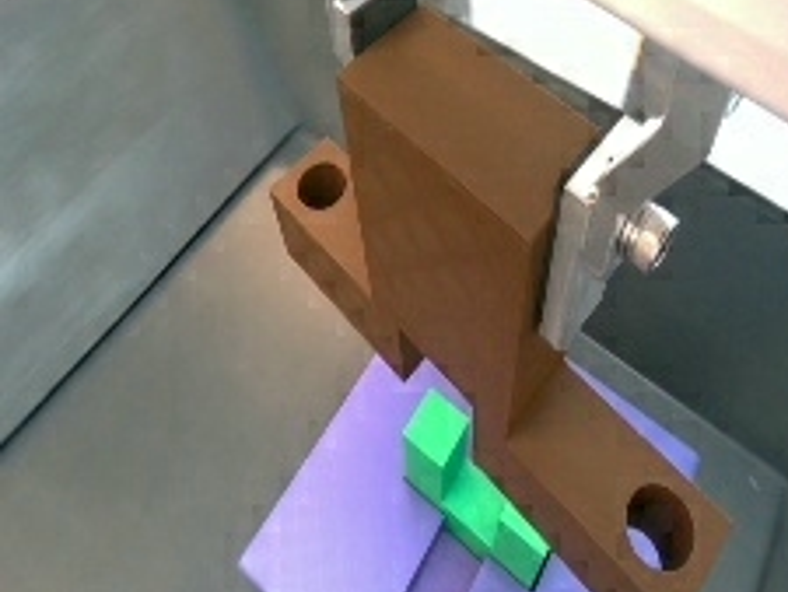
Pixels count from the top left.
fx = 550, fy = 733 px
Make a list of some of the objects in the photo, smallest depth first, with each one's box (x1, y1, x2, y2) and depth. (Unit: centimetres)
- green plastic block: [490, 501, 550, 588]; 32.1 cm
- green plastic block: [403, 389, 469, 504]; 33.4 cm
- green plastic block: [441, 462, 508, 557]; 36.1 cm

